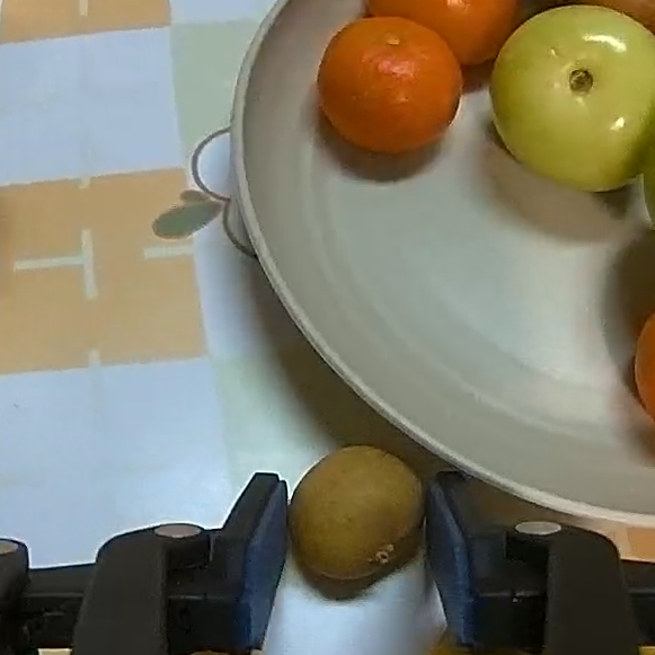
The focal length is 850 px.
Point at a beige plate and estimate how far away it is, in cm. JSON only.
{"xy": [484, 298], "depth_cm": 20.2}
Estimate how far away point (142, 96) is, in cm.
22.9
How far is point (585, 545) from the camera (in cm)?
9.4
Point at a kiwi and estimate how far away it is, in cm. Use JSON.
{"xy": [353, 516], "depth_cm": 13.8}
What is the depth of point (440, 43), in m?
0.208
